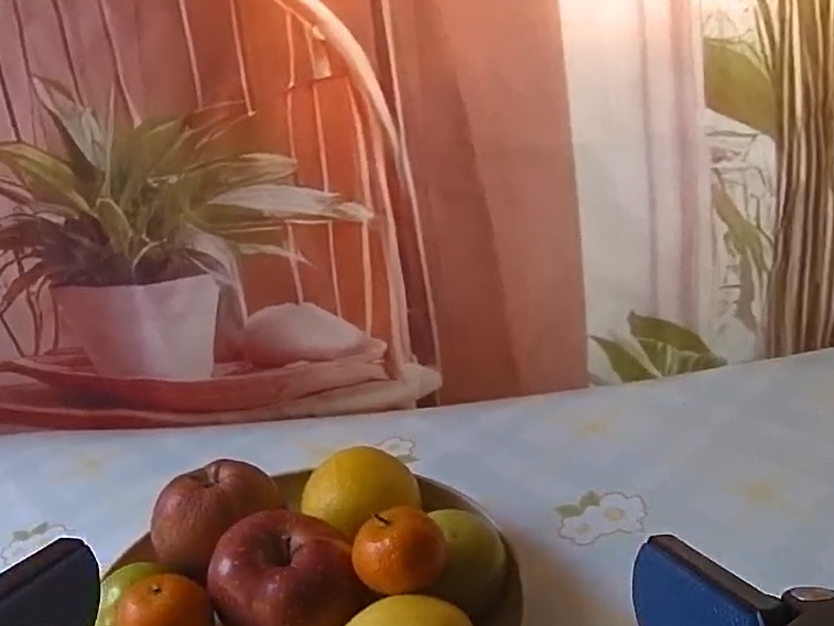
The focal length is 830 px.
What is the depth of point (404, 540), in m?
0.300
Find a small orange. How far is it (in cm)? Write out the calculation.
Pixel: (401, 546)
Edge pixels: (353, 562), (445, 539)
Size in the image = sqrt((445 - 353)^2 + (562 - 539)^2) = 95 px
Actual size ≈ 3.5 cm
Distance = focal length * actual size / size in the image = 830 * 3.5 / 95 = 30.6 cm
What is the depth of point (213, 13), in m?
0.490
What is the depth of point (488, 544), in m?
0.325
